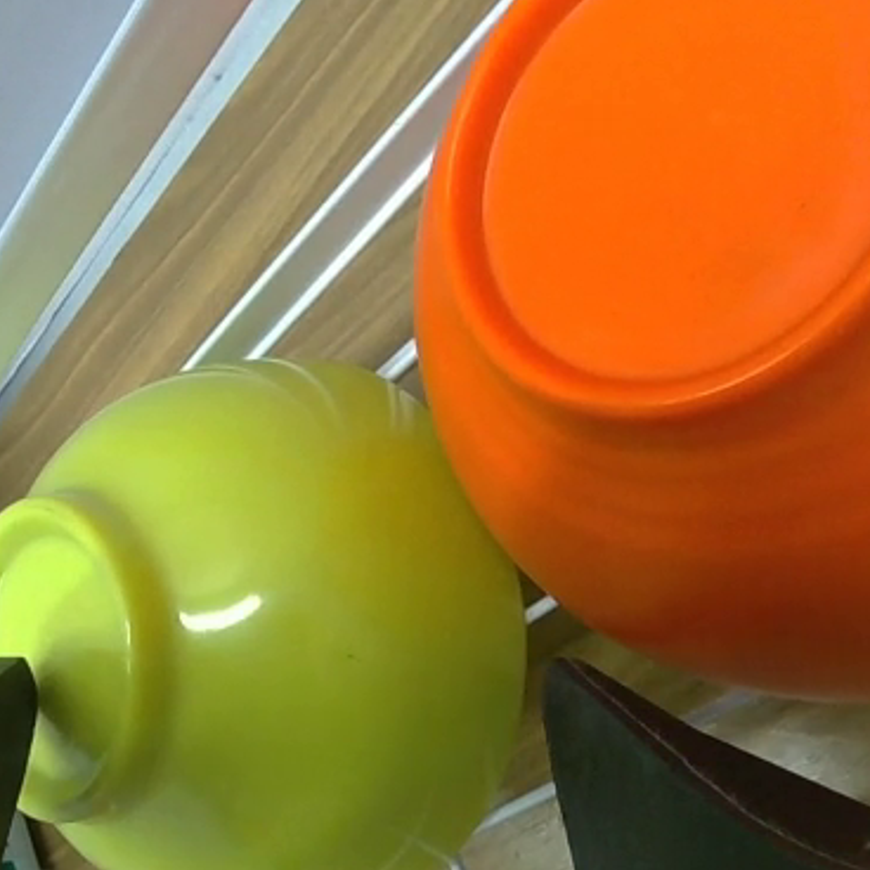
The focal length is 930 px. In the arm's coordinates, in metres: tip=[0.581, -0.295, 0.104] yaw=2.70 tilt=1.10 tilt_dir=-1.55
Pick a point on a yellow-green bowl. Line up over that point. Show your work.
Yellow-green bowl: at (254, 594)
Spot straight below the gripper: (285, 681)
Offset right in the picture ≈ 0.008 m (measured in the arm's xy plane; from this camera angle, the point appears left of the landing spot)
Offset up in the picture ≈ 0.014 m
Picture right, in the arm's axes = (cos(yaw), sin(yaw)) = (cos(2.70), sin(2.70)) = (-0.904, 0.427)
Picture up, in the arm's axes = (-sin(yaw), cos(yaw)) = (-0.427, -0.904)
Move = offset right · picture right + offset up · picture up = 0.008 · (-0.904, 0.427) + 0.014 · (-0.427, -0.904) = (-0.013, -0.009) m
New position = tip + move = (0.581, -0.295) + (-0.013, -0.009) = (0.568, -0.304) m
Length of the move = √((-0.013)² + (-0.009)²) = 0.016 m
Lined up already (within 0.02 m)? 0.016 < 0.02, so yes
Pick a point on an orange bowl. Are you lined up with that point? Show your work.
Orange bowl: at (748, 287)
Spot straight below the gripper: (285, 681)
Offset right in the picture ≈ 0.080 m
Offset up in the picture ≈ 0.040 m
Picture right, in the arm's axes = (cos(yaw), sin(yaw)) = (cos(2.70), sin(2.70)) = (-0.904, 0.427)
Picture up, in the arm's axes = (-sin(yaw), cos(yaw)) = (-0.427, -0.904)
Move = offset right · picture right + offset up · picture up = 0.080 · (-0.904, 0.427) + 0.040 · (-0.427, -0.904) = (-0.089, -0.002) m
New position = tip + move = (0.581, -0.295) + (-0.089, -0.002) = (0.492, -0.297) m
Length of the move = √((-0.089)² + (-0.002)²) = 0.089 m
Lined up (within 0.02 m)? 0.089 ≥ 0.02, so no
